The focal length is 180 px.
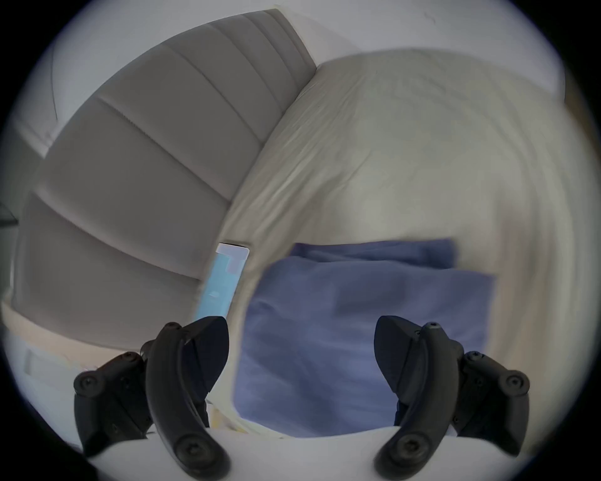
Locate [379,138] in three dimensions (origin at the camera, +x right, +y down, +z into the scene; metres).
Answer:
(0.121, -0.158, 0.226)

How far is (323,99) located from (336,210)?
0.346 m

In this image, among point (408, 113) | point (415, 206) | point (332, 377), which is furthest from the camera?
point (408, 113)

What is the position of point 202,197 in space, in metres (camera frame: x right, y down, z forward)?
(-0.166, -0.073, 0.265)

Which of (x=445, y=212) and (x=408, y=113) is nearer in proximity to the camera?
(x=445, y=212)

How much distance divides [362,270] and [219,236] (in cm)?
24.5

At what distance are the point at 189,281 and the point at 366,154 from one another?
1.128 feet

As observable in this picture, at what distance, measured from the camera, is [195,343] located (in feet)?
0.216

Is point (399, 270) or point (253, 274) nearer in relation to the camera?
point (399, 270)

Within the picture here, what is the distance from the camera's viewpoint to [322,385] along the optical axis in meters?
0.139

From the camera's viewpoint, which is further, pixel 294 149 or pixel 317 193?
pixel 294 149

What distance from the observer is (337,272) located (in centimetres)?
17.1

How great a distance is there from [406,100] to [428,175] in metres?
0.205

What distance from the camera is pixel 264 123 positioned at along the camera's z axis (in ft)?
1.172

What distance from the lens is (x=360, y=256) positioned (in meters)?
0.178

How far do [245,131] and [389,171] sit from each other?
0.293m

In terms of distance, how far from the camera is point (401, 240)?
16.6 cm

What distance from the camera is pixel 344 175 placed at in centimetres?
22.8

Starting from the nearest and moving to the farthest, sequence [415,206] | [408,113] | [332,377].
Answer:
1. [332,377]
2. [415,206]
3. [408,113]

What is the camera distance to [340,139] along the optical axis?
26.1cm

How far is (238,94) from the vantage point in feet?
0.897

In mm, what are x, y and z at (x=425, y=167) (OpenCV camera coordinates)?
(158, -94, 178)

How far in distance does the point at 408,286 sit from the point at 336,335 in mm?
82
